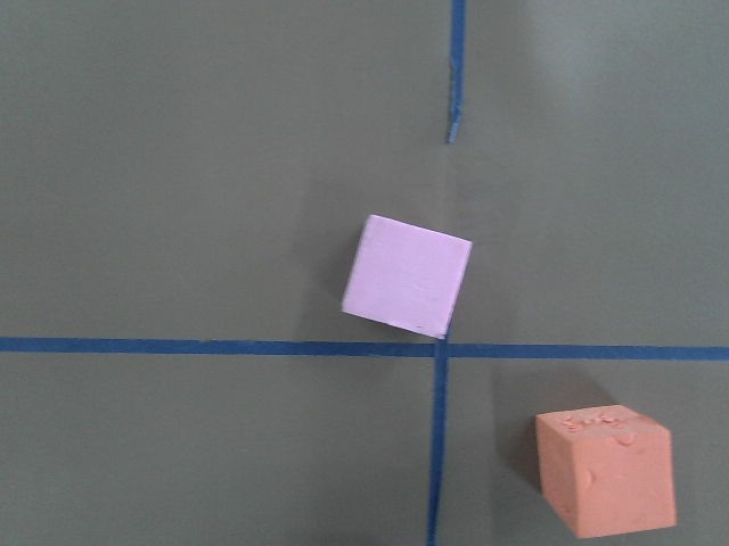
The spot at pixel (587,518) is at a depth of 31.5 centimeters.
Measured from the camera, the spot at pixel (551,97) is 37.1 centimeters away.
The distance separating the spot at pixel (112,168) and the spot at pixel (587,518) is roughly 37.5 centimeters.
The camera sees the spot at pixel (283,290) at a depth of 36.4 centimeters.
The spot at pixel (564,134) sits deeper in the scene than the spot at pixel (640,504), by 5.7 centimeters.
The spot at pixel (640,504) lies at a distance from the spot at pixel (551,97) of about 27.0 centimeters.
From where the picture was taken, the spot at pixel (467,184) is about 36.9 centimeters away.
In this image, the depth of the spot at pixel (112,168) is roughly 35.7 centimeters.
